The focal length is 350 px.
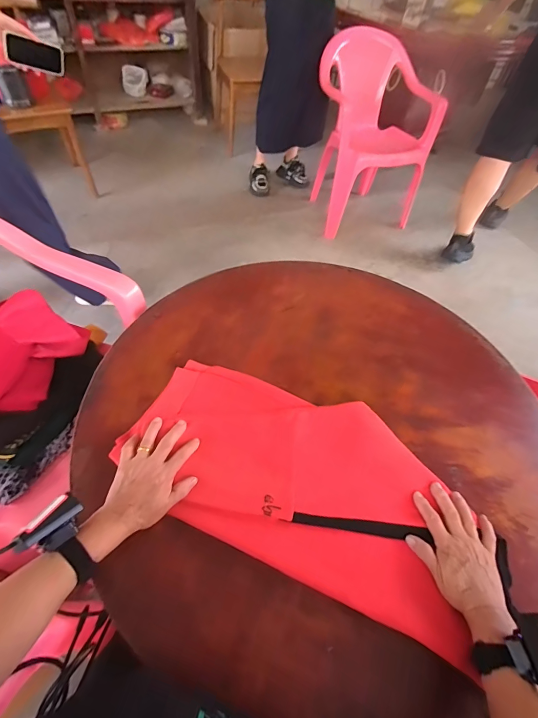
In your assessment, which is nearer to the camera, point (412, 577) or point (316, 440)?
point (412, 577)

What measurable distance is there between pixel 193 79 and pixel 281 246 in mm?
1338

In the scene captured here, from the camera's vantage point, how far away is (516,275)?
1.669 m

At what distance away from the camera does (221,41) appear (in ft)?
6.280

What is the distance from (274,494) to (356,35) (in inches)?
73.30

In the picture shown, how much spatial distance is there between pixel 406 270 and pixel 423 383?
112.9cm

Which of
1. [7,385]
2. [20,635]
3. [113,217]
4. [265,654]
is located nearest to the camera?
[20,635]

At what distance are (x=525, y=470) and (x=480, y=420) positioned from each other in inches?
3.82

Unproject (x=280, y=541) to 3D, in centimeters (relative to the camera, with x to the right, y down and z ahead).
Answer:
(1.5, 24.3, 46.9)

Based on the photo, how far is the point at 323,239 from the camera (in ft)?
5.602

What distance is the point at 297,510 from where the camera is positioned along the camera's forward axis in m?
0.493

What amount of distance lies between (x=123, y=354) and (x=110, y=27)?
2321mm

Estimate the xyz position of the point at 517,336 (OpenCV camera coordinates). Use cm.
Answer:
(99.6, -8.9, 141.1)

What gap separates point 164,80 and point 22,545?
8.701 feet

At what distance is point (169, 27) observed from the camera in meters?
1.918

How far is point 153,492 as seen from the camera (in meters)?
0.473

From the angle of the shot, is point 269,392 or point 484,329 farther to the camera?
point 484,329

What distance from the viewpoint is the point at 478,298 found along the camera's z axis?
5.126 ft

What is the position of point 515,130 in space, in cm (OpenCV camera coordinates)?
(98.2, -91.2, 140.3)

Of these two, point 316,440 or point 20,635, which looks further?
point 316,440

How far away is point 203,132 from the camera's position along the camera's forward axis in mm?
2275

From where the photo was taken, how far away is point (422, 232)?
71.29 inches

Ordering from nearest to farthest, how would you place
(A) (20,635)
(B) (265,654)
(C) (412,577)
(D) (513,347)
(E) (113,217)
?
1. (A) (20,635)
2. (B) (265,654)
3. (C) (412,577)
4. (D) (513,347)
5. (E) (113,217)
